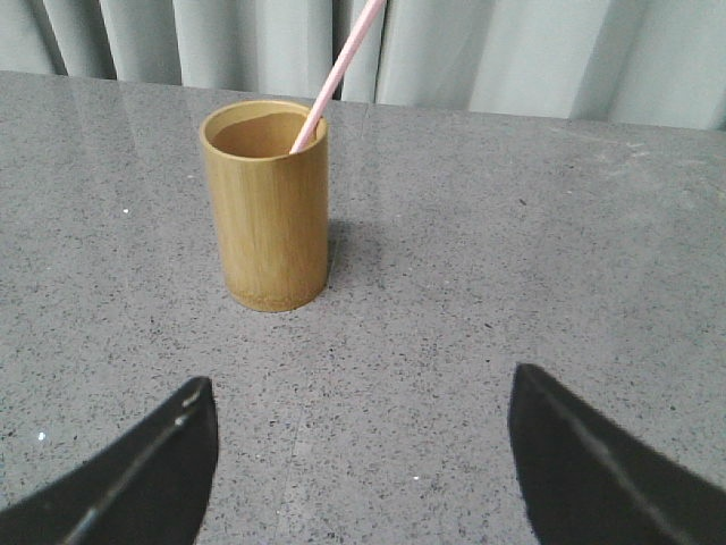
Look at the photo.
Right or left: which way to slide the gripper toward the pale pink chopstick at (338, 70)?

Left for the pale pink chopstick at (338, 70).

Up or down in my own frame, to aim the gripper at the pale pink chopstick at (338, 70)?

Move up.

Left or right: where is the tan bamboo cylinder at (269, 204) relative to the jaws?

I'm going with left.

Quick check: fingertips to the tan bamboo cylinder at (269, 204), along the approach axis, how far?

Approx. 0.23 m.

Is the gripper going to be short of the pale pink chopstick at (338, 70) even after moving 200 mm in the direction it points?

yep

